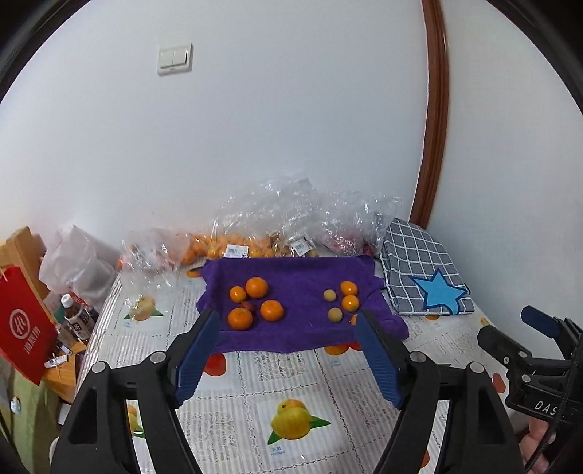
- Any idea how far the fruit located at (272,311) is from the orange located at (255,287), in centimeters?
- 6.4 cm
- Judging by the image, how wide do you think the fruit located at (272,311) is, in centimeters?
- 4.0 cm
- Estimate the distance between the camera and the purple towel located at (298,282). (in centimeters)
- 48.6 cm
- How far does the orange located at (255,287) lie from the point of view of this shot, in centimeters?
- 42.2 cm
